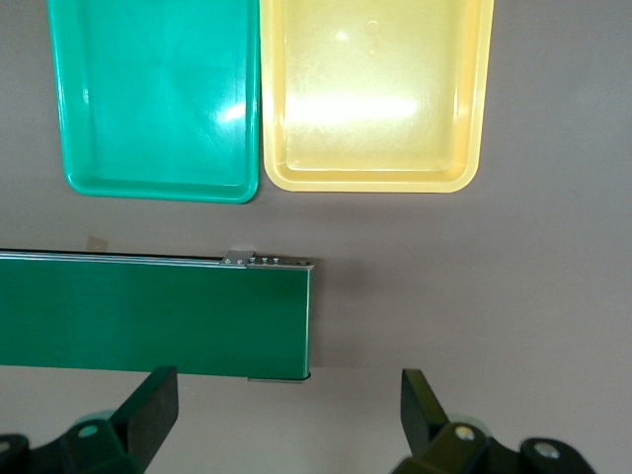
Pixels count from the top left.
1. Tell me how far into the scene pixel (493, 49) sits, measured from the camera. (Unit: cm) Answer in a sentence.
Pixel (493, 49) sits about 46.0 centimetres away.
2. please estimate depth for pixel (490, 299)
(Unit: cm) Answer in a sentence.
That's 53.3 centimetres.
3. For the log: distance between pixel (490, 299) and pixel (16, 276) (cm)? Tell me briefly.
Straight line: 62.2 centimetres.
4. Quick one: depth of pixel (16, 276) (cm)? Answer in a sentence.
It's roughly 47.3 centimetres from the lens.
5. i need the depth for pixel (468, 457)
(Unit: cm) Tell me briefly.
9.5 centimetres or so.
